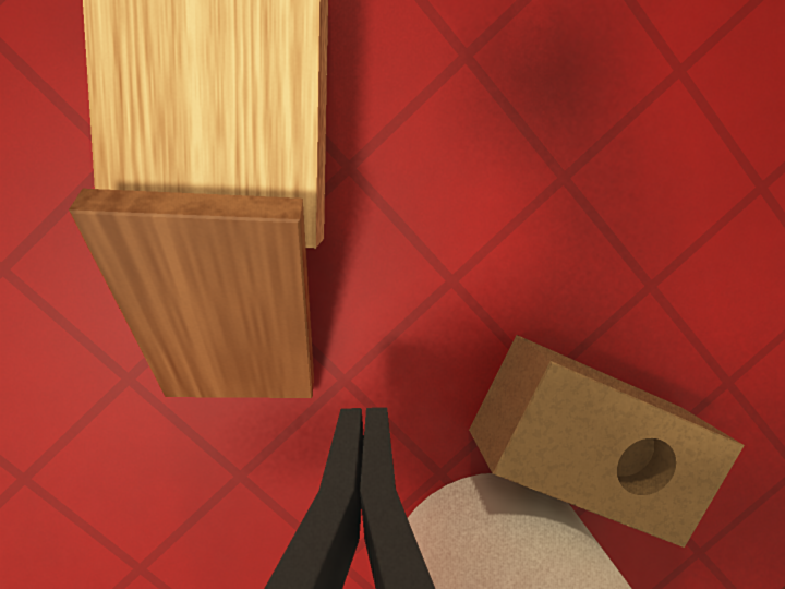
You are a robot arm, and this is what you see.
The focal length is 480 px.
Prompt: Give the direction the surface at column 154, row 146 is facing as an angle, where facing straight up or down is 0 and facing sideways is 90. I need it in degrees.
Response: 0°.

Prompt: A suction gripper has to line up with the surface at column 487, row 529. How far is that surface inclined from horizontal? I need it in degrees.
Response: 90°.

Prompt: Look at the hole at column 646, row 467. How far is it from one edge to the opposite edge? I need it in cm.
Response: 1.9 centimeters.

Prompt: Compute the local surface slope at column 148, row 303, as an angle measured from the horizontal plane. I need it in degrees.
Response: 38°.

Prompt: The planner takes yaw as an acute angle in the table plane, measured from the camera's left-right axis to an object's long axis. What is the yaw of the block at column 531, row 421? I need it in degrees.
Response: 24°.

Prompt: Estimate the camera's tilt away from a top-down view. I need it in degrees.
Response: 11°.

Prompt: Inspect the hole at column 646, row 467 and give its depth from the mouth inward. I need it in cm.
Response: 1.1 centimeters.

